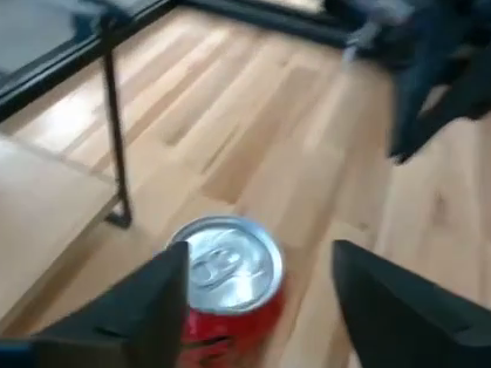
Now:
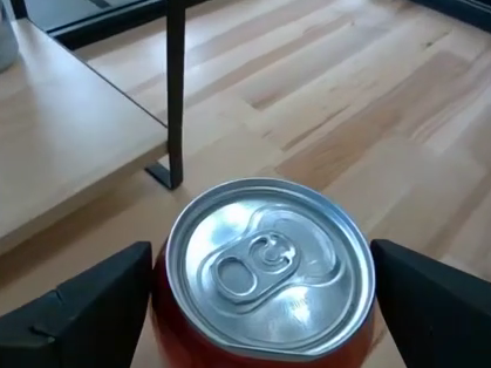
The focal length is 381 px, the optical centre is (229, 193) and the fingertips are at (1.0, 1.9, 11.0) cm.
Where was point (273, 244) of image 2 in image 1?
[224, 254]
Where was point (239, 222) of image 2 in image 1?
[203, 242]
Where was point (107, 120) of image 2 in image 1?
[58, 188]
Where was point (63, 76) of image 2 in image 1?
[4, 161]
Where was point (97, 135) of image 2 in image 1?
[57, 201]
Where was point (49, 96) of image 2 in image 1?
out of view
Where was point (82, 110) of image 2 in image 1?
[37, 185]
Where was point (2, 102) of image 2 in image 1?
out of view
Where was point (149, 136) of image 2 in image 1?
[101, 192]
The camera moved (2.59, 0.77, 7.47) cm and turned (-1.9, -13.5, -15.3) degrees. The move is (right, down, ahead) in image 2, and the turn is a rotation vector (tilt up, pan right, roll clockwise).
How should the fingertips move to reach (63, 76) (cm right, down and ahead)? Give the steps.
Match in image 1: (4, 161)
Lens distortion: small
Corrected for the turn = (4, 161) rotated by (1.9, 13.5, 15.3) degrees = (126, 110)
Parallax in x = 126 - 63 = 63 px
Pixels from centre = 126 - 229 = -103 px
Depth = (focal length * move right - pixels from centre * move ahead) / parallax = (381 * 2.59 - (-103) * 7.47) / 63 = (986.79 - (-769.41)) / 63 = 1756.2 / 63 = 27.9 cm
Right of the camera = (x - centre x) * depth / focal length = (63 - 229) * 27.9 / 381 = -12.2 cm
Down from the camera = (y - centre y) * depth / focal length = (76 - 193) * 27.9 / 381 = -8.6 cm
Offset = (right, down, depth) - fingertips = (-12.2, -8.6, 27.9) - (1.0, 1.9, 11.0) = (-13.2, -10.5, 16.9) cm
Between the fingers? no
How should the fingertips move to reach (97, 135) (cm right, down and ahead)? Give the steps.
Match in image 1: (57, 201)
Lens distortion: small
Corrected for the turn = (57, 201) rotated by (1.9, 13.5, 15.3) degrees = (160, 157)
Parallax in x = 160 - 97 = 63 px
Pixels from centre = 160 - 229 = -69 px
Depth = (focal length * move right - pixels from centre * move ahead) / parallax = (381 * 2.59 - (-69) * 7.47) / 63 = (986.79 - (-515.43)) / 63 = 1502.22 / 63 = 23.8 cm
Right of the camera = (x - centre x) * depth / focal length = (97 - 229) * 23.8 / 381 = -8.2 cm
Down from the camera = (y - centre y) * depth / focal length = (135 - 193) * 23.8 / 381 = -3.6 cm
Offset = (right, down, depth) - fingertips = (-8.2, -3.6, 23.8) - (1.0, 1.9, 11.0) = (-9.2, -5.5, 12.8) cm
Between the fingers? no
